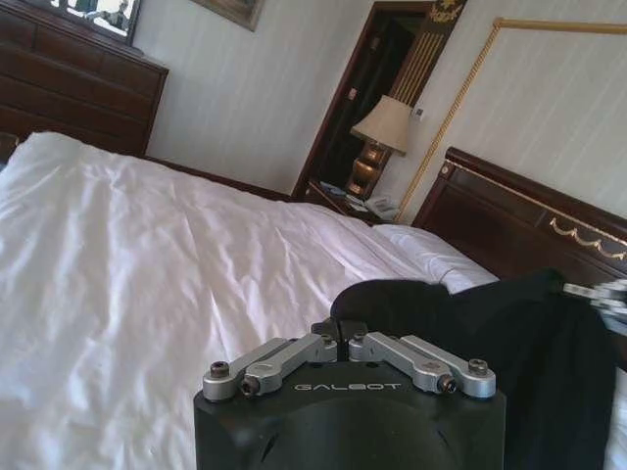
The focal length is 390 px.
Is the spot at pixel (24, 336) located more distant from the camera compared to the spot at pixel (246, 318)? Yes or no?

no

Is the spot at pixel (238, 141) located more distant from the camera compared to the spot at pixel (516, 137)? Yes or no?

yes

Is the spot at pixel (313, 319) located more distant from the camera compared to the spot at pixel (227, 346)? Yes or no?

yes

Looking at this photo, what's the depth of the spot at pixel (205, 273) (m)? Digits only.

0.958

Work out how far the spot at pixel (24, 336) is from the spot at pixel (238, 141). Answer in m. Digits only.

3.171

Determine the distance from the spot at pixel (313, 319) to the spot at pixel (205, 273). Answer in m. Digits only.

0.296

Distance between the spot at pixel (516, 137) and the spot at pixel (246, 318) please
Answer in m. Digits only.

1.902

